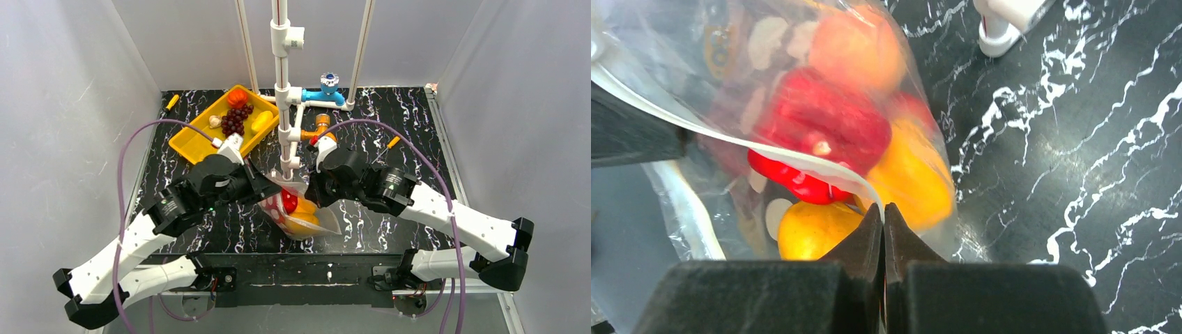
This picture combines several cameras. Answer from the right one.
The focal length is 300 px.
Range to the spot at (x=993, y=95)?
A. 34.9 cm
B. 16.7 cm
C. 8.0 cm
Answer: A.
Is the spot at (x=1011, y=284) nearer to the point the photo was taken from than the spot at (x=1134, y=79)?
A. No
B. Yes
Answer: B.
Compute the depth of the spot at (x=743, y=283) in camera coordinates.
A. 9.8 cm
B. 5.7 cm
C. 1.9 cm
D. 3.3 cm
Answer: D.
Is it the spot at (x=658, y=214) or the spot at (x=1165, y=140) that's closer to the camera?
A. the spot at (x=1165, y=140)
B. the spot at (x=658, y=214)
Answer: A.
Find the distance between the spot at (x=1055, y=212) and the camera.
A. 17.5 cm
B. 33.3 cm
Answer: B.
